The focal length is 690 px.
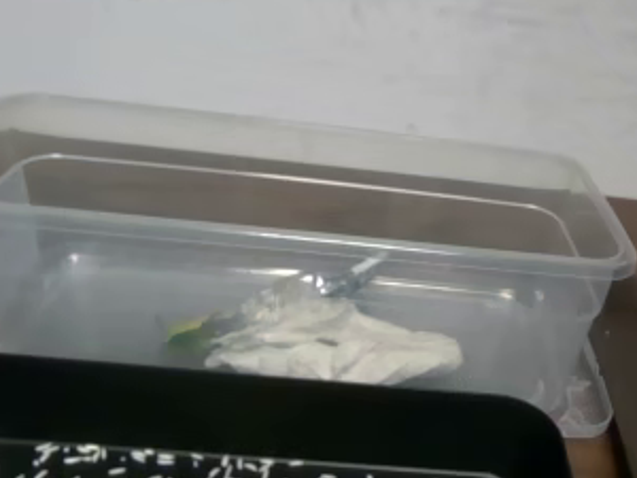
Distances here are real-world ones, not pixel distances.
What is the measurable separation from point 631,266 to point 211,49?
0.41m

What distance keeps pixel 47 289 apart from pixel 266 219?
15.3cm

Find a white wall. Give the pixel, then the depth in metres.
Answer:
[612, 7], 0.531 metres

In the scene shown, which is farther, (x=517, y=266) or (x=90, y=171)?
(x=90, y=171)

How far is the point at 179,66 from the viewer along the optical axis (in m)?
0.60

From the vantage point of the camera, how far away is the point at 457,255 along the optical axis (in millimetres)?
285

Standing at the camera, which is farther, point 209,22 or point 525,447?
point 209,22

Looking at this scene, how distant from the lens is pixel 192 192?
1.428 ft

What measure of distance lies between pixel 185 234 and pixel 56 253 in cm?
5.7

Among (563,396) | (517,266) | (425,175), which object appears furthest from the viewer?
(425,175)

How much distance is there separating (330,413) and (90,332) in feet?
0.37

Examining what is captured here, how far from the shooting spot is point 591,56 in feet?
1.81

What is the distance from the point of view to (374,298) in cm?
30.5

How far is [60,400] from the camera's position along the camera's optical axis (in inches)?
12.41

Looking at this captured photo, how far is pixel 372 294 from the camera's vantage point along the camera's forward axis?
0.30 metres

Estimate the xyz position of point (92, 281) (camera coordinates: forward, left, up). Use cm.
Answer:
(31.0, 9.3, -1.9)

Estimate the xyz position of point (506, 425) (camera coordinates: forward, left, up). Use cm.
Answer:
(29.6, -8.4, -8.4)

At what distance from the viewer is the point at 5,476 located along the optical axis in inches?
12.05
